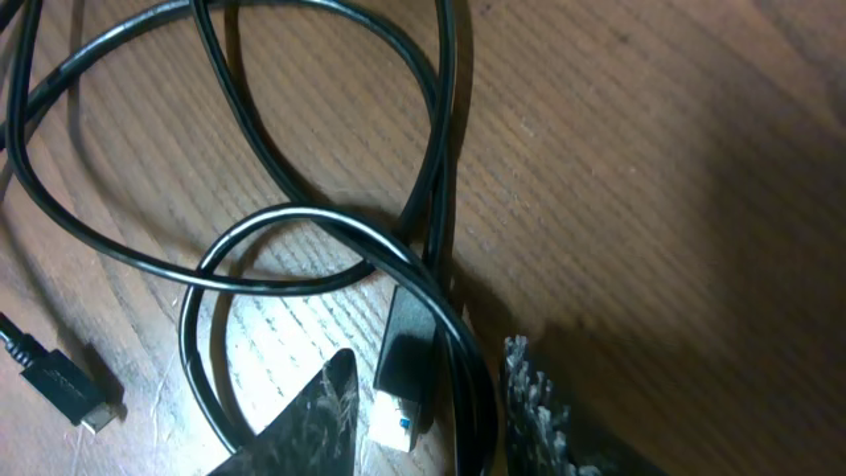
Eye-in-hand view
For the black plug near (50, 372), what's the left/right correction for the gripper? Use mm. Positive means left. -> 104
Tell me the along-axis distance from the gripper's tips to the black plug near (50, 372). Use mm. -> 21
